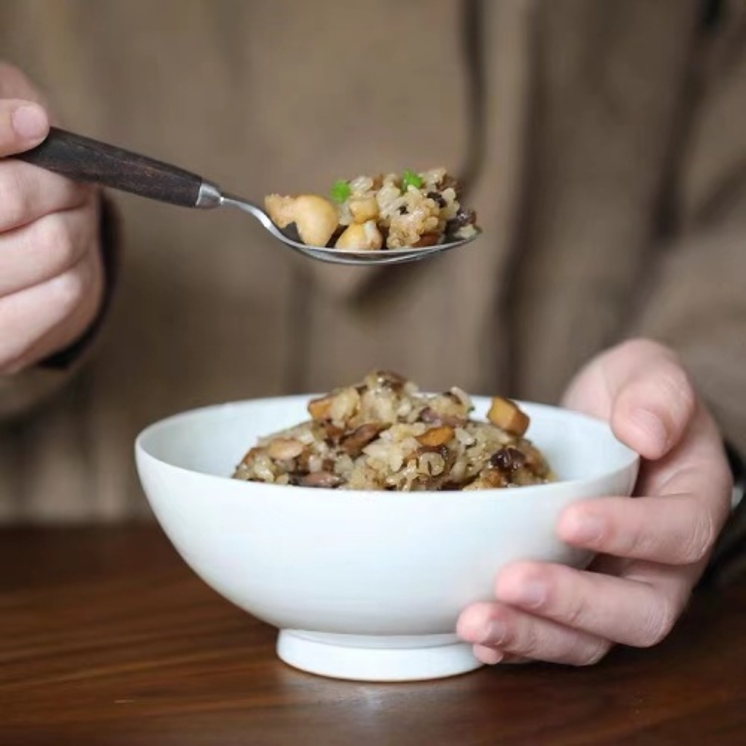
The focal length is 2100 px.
The longest visible dimension of the mixed rice with mushroom at (400, 443) is 8.1 cm.
Looking through the camera, the spoon is about 59.5 cm away.
